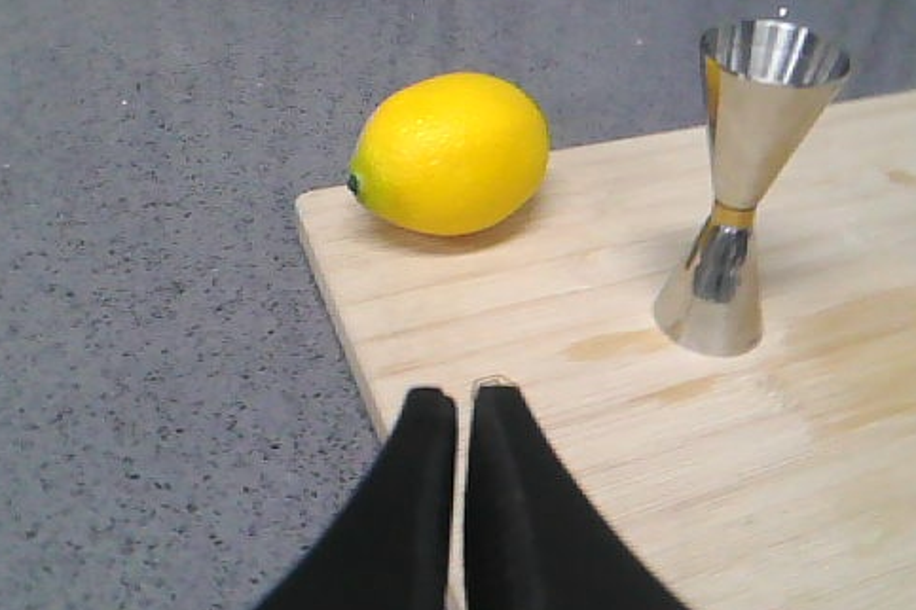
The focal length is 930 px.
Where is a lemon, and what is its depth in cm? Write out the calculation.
Pixel: (450, 158)
Opposite edges: (365, 124), (542, 182)
Apparent size = sqrt((542 - 365)**2 + (182 - 124)**2) = 186 px
True size ~ 7.5 cm
Depth = focal length * true size / apparent size = 930 * 7.5 / 186 = 37.5 cm
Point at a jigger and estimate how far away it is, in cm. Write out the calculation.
Pixel: (715, 281)
Opposite edges: (679, 341), (786, 21)
Apparent size = sqrt((786 - 679)**2 + (341 - 21)**2) = 337 px
True size ~ 12.1 cm
Depth = focal length * true size / apparent size = 930 * 12.1 / 337 = 33.4 cm
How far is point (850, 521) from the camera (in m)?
0.289
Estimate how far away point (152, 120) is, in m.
0.496
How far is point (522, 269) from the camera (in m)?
0.379
